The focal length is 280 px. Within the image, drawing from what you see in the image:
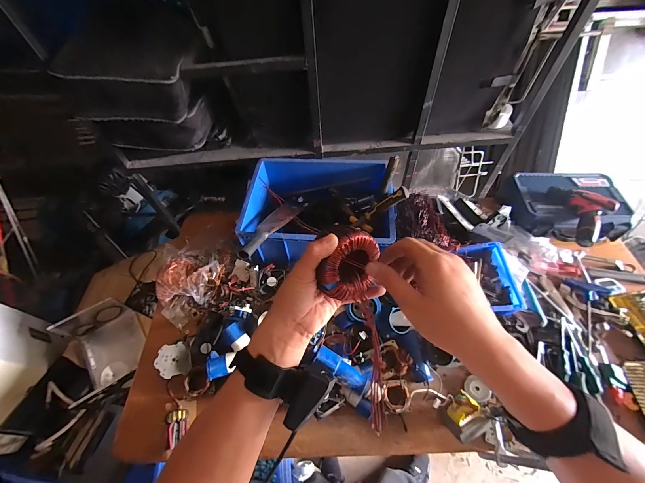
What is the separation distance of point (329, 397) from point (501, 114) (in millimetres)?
1153

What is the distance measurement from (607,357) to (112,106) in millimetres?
1580

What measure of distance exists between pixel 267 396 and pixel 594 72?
81.11 inches

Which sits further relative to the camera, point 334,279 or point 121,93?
point 121,93

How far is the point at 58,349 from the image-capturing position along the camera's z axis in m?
1.152

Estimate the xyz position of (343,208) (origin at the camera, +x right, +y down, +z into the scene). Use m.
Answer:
(0.078, -0.120, 1.048)

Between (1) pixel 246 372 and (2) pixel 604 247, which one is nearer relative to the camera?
(1) pixel 246 372

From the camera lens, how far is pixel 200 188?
201.6cm

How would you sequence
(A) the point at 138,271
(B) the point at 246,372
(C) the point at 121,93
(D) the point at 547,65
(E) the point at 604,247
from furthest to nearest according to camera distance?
(A) the point at 138,271 > (E) the point at 604,247 > (D) the point at 547,65 > (C) the point at 121,93 > (B) the point at 246,372

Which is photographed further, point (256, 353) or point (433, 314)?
point (256, 353)

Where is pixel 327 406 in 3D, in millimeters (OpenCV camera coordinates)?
(12, 406, 697)

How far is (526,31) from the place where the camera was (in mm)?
820

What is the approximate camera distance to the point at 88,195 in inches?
58.71

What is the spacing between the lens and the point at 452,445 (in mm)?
713

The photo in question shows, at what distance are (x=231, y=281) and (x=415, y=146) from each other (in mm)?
829

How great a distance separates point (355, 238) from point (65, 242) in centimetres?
186.4

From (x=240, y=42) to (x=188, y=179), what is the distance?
1.189 m

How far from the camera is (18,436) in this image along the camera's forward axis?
39.66 inches

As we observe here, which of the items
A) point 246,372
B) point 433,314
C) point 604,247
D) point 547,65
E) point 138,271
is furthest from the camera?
point 138,271

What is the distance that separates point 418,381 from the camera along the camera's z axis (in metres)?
0.770

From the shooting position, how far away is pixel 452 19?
2.462 ft

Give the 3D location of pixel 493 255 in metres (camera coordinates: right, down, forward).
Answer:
(0.540, 0.044, 0.899)

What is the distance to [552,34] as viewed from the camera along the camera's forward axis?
0.831 metres
